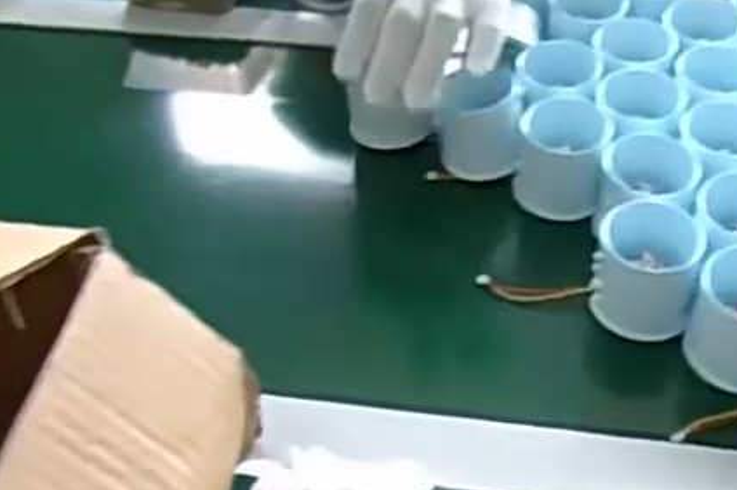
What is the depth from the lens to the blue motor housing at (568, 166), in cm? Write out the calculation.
Edge pixels: (562, 96), (562, 221)
Actual size across the line of sight ~ 7.5 cm
Size in the image = 221 - 96 = 125 px
Focal length ~ 1060 px
Depth = focal length * actual size / size in the image = 1060 * 7.5 / 125 = 63.6 cm
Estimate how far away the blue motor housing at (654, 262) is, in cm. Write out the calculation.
Edge pixels: (647, 199), (647, 342)
Actual size across the line of sight ~ 7.5 cm
Size in the image = 342 - 199 = 143 px
Depth = focal length * actual size / size in the image = 1060 * 7.5 / 143 = 55.6 cm
